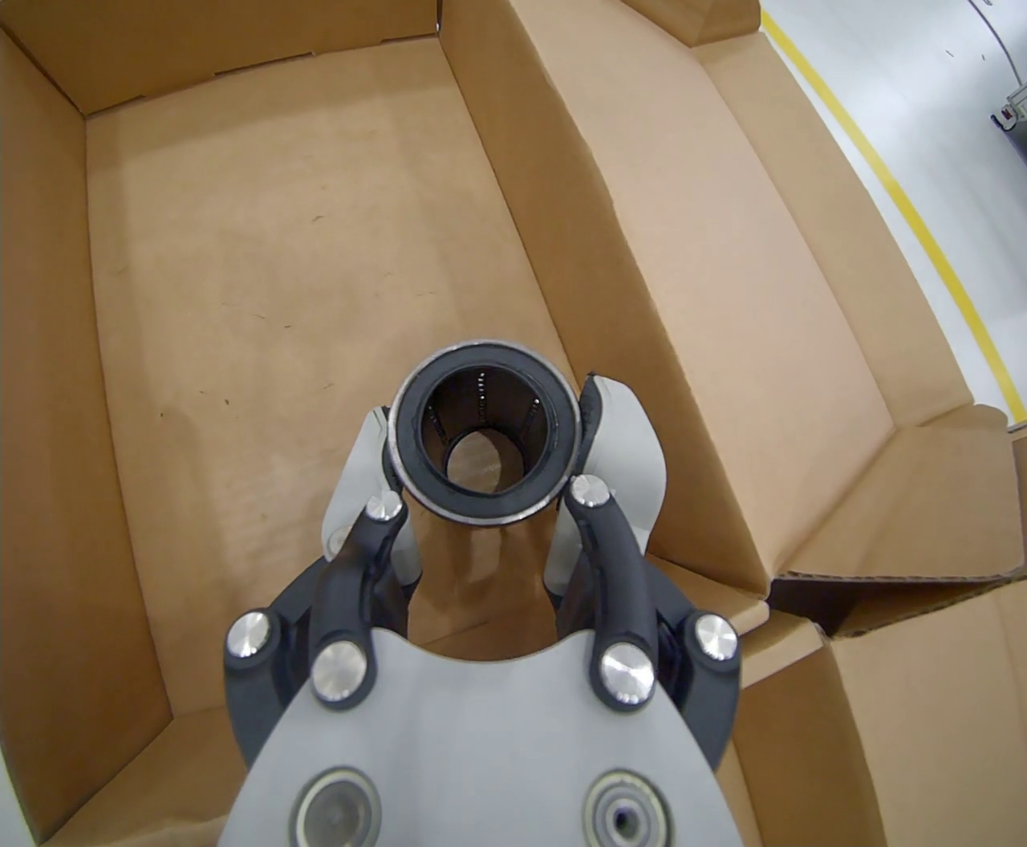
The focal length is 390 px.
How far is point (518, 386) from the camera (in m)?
0.115
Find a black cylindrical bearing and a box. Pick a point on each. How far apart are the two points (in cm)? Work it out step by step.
Black cylindrical bearing: at (476, 387), depth: about 12.2 cm
Box: at (233, 263), depth: about 17.5 cm
Offset in the image plane: about 13.1 cm
Depth offset = 17.5 - 12.2 = 5.3 cm
Distance = sqrt(offset in the image plane^2 + depth offset^2) = sqrt(13.1^2 + 5.3^2) = 14.1 cm
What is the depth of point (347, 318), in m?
0.176
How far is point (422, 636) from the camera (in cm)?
15.4
